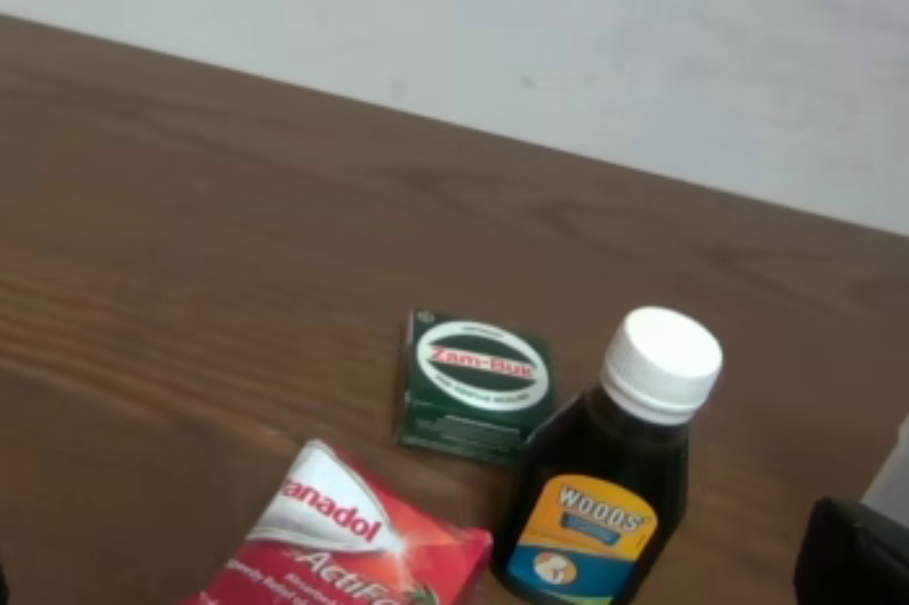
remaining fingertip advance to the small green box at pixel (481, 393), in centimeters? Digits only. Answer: 20.5
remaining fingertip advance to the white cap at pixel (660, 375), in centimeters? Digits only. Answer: 12.1
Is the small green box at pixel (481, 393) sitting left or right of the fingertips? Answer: right
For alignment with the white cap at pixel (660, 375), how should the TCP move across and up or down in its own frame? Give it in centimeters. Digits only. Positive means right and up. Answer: [+7.7, -6.0]
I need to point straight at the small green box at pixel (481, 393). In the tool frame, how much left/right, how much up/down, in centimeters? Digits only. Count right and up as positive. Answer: [+4.1, -12.7]
